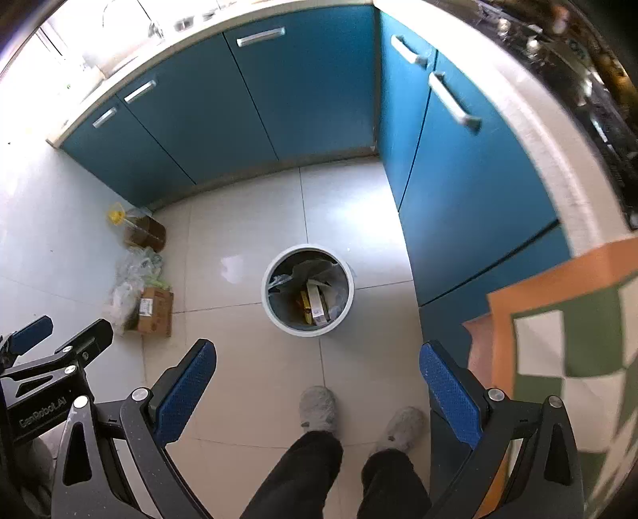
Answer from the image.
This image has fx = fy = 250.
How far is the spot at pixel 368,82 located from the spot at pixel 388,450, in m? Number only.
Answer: 1.212
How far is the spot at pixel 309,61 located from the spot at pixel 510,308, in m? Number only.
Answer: 0.761
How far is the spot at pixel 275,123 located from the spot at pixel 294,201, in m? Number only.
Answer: 0.352
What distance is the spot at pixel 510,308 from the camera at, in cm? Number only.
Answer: 22.1
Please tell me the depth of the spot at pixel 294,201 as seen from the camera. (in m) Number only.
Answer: 1.012
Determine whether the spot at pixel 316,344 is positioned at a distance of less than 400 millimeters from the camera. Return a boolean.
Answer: false
